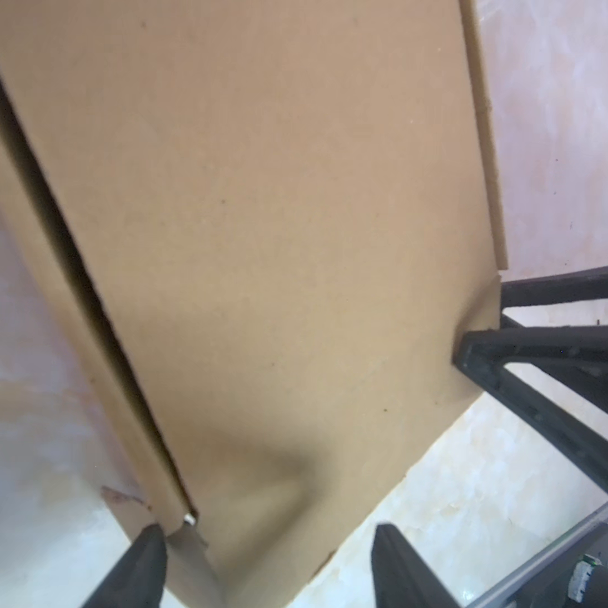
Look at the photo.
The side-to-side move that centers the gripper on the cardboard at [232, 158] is 0.007 meters to the left.
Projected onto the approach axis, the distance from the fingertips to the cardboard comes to 0.028 meters.
